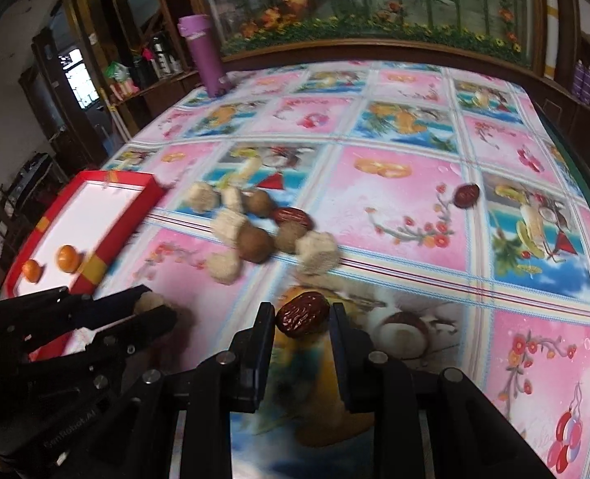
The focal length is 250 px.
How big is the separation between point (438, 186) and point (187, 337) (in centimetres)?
23.1

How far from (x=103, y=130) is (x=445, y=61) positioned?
13.713 feet

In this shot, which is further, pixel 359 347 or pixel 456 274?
pixel 456 274

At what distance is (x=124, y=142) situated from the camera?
1752mm

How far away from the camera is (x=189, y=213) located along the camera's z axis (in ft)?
0.76

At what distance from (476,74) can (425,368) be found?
0.55m

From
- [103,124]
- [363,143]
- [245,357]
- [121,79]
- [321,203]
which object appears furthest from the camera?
[103,124]

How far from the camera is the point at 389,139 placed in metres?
0.25

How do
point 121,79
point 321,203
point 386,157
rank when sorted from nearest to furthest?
point 321,203 → point 386,157 → point 121,79

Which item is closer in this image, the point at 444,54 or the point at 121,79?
the point at 444,54

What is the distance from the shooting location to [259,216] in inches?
7.88

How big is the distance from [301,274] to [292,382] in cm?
7.0

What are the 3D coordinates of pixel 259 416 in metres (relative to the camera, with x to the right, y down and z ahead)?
(-0.019, 0.095, 0.111)

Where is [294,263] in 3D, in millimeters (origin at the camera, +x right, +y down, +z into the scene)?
(0, 16, 172)

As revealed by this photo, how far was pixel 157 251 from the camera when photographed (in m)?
0.21

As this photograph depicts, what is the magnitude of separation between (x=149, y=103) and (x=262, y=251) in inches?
72.62

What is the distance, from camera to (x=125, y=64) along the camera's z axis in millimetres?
1291

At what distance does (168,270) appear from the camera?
0.19 m

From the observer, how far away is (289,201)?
0.696 ft

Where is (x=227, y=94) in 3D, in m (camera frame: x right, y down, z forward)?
(-0.153, -0.324, 0.483)

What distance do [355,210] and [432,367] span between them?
0.414 feet

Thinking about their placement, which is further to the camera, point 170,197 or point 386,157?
point 170,197

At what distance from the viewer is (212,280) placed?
0.577 ft
